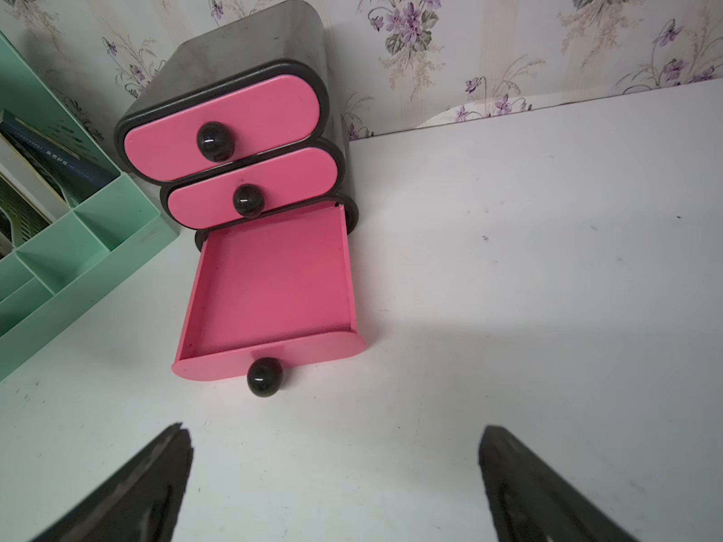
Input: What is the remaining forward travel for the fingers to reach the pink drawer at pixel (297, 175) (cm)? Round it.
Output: 24
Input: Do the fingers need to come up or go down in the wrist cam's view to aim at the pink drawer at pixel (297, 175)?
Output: up
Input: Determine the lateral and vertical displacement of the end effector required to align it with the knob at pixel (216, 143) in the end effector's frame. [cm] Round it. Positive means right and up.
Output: [-9, 6]
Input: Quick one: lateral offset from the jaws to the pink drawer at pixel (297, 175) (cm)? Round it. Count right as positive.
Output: -3
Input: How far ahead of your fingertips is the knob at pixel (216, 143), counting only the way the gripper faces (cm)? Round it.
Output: 20
